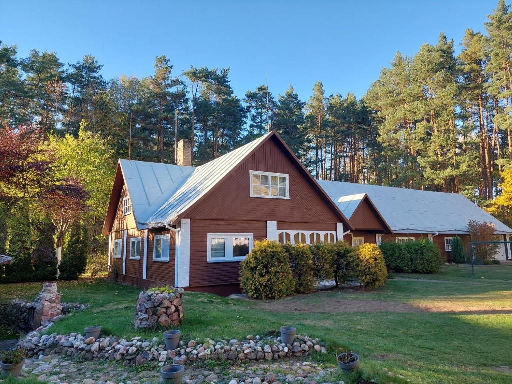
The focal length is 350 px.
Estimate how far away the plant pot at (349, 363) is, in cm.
444.9
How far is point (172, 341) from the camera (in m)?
5.797
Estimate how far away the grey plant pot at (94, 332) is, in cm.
664.1
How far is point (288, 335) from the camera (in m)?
5.863
